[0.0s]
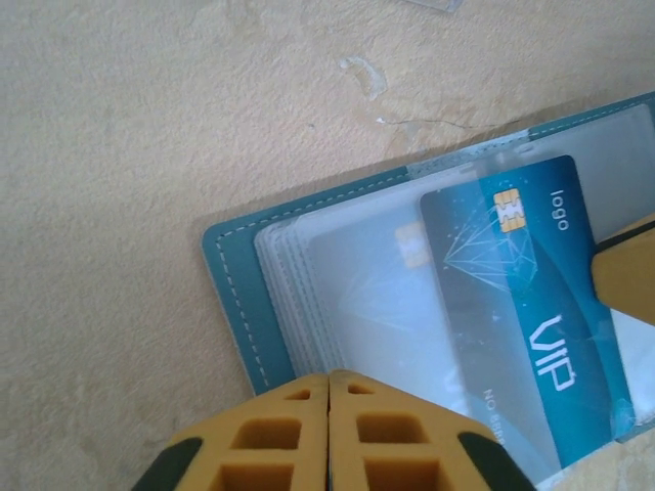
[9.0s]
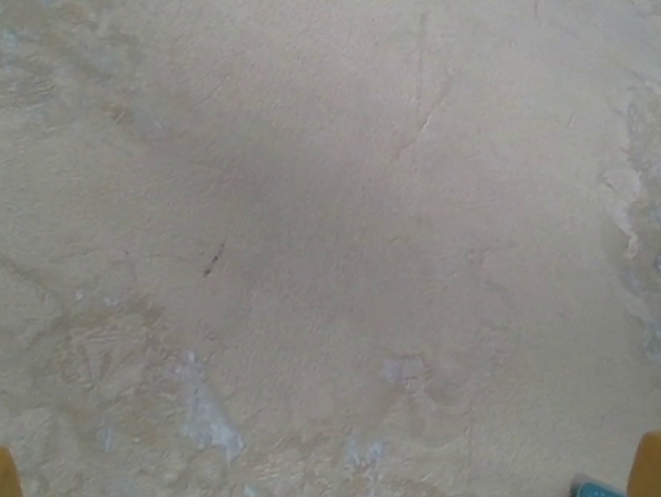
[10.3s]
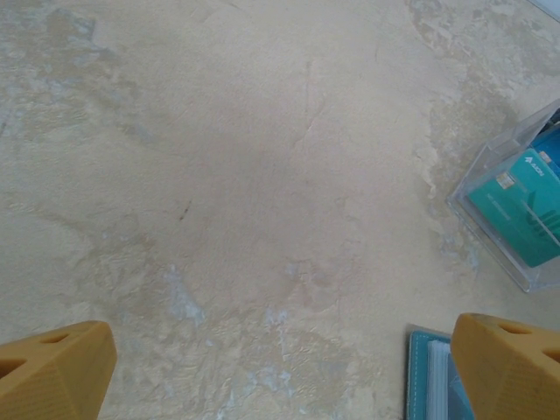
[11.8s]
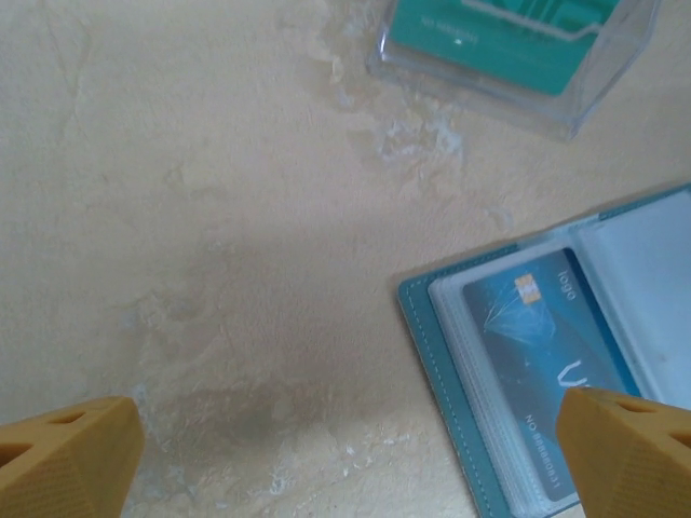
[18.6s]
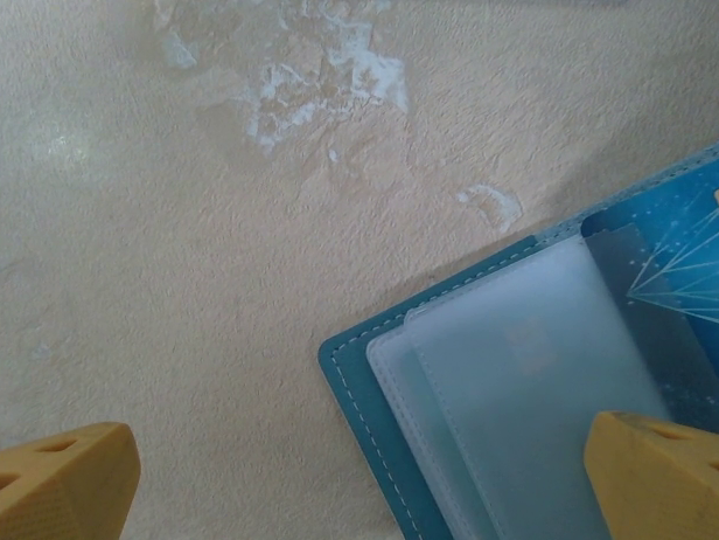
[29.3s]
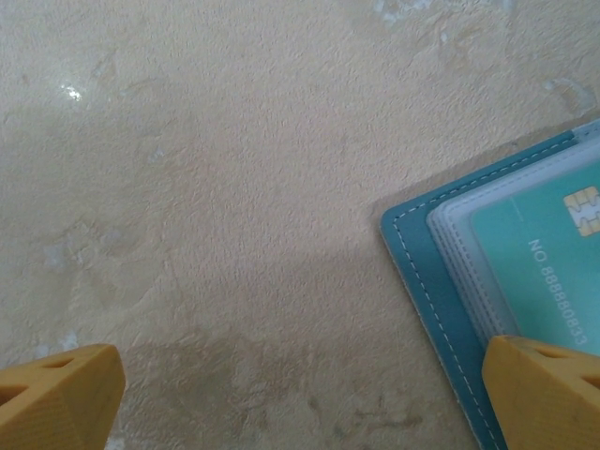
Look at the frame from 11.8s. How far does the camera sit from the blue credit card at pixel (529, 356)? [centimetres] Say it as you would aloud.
Sixteen centimetres
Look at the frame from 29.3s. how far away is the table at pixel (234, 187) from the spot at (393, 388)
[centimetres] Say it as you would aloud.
Seven centimetres
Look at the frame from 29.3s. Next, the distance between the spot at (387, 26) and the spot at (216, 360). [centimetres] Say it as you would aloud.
Eleven centimetres
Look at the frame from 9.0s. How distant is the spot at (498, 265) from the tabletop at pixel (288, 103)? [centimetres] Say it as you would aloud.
Eleven centimetres
